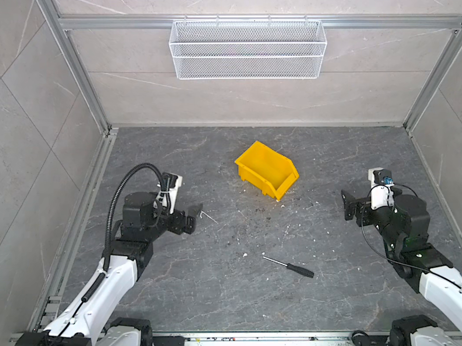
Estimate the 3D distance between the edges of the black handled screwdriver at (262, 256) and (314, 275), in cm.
14.7
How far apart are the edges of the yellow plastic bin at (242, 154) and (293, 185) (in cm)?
19.6
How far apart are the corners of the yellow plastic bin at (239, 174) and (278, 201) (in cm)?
15.2
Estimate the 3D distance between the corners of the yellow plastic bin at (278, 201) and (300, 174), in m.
0.124
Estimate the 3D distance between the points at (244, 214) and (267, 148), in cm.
23.4
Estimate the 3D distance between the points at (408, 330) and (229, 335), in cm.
40.4
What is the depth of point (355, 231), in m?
0.957
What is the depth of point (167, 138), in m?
1.198
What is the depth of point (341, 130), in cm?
122.4
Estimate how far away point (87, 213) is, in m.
1.011
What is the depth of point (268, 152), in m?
1.067
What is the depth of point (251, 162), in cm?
108.5
